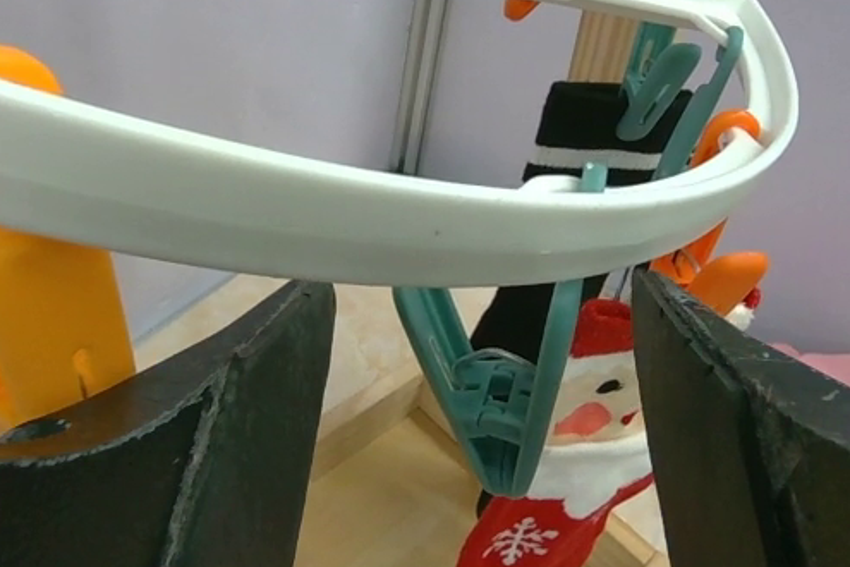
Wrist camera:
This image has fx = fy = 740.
Locate a dangling teal plastic peg with one point. It may not be in the frame, in which case answer none. Answer: (497, 409)
Give the pixel coordinates of a fat orange plastic peg. It may not be in the frame, in which case answer none. Answer: (16, 299)
